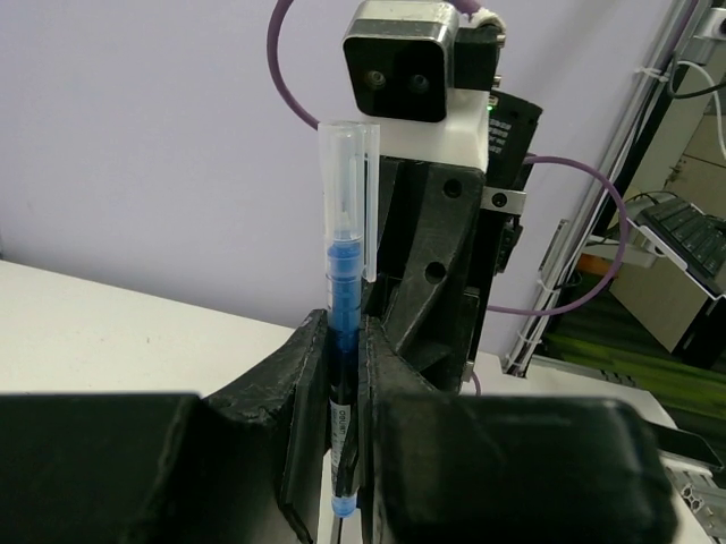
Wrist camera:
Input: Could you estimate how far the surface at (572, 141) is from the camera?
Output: 26.8in
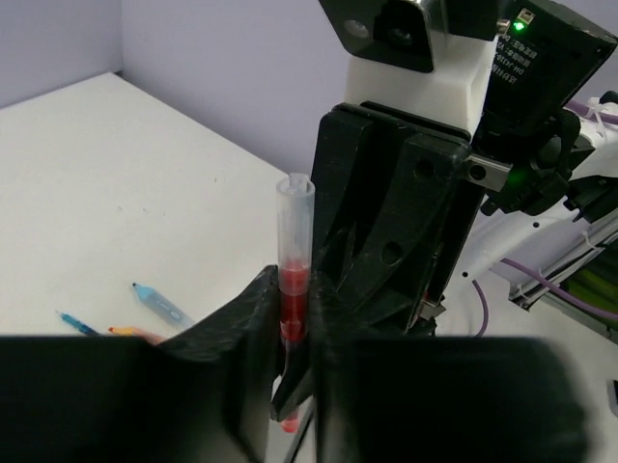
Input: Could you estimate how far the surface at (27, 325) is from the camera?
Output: 17.4in
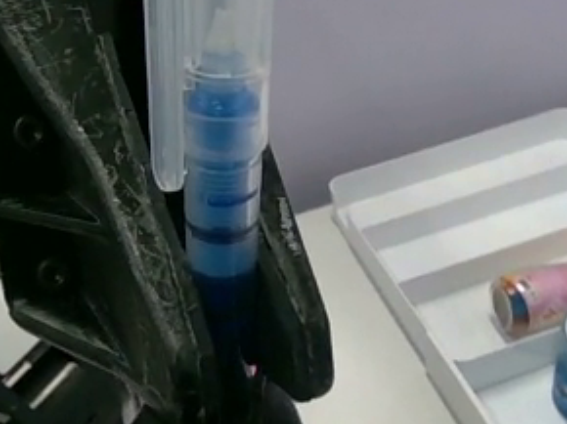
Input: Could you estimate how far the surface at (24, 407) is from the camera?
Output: 16.8in
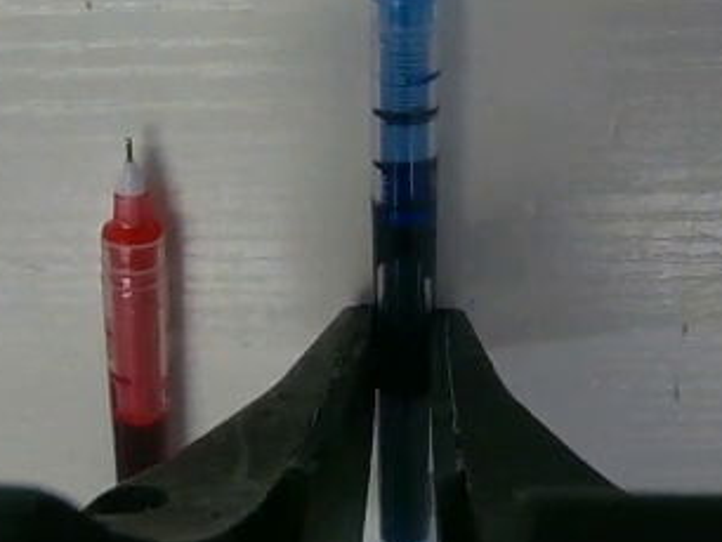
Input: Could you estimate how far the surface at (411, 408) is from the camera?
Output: 5.9in
